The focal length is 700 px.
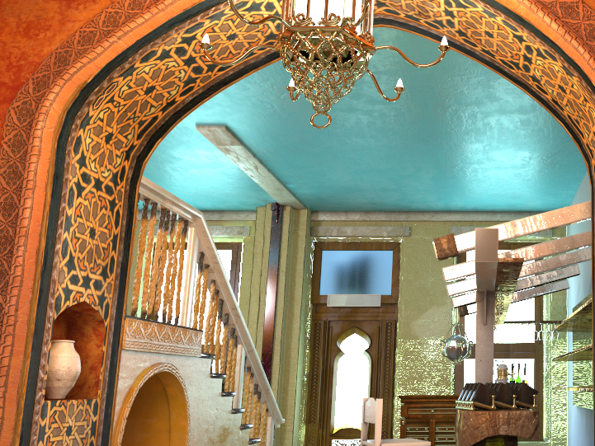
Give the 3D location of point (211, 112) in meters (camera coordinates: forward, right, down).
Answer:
(8.51, -0.92, -1.22)

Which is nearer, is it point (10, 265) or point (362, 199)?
point (10, 265)

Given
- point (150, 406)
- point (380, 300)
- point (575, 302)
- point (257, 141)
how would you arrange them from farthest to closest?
point (380, 300) > point (575, 302) > point (257, 141) > point (150, 406)

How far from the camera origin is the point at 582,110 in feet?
15.8

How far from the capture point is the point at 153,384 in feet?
22.8

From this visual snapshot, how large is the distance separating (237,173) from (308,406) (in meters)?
4.15

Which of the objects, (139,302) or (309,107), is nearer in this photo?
(309,107)

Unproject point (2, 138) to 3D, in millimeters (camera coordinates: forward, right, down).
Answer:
(5158, -1770, -513)

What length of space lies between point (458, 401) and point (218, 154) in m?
5.42

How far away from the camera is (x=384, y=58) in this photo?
6.71m

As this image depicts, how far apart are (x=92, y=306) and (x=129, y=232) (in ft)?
2.40

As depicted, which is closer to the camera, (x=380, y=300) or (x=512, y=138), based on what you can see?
(x=512, y=138)

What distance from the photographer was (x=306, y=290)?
12.5m

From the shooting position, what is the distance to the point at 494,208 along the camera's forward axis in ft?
38.4

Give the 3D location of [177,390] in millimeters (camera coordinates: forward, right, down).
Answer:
(6905, -1024, 1526)

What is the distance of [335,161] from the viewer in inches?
388

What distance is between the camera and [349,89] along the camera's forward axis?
3710 mm

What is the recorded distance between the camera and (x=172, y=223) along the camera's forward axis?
7.01 m

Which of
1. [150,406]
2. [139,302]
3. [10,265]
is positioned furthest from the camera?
[139,302]

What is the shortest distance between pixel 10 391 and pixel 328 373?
26.4ft

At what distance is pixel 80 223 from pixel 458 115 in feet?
13.7

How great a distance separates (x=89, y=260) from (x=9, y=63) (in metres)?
1.35

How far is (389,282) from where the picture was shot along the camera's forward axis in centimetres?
1234
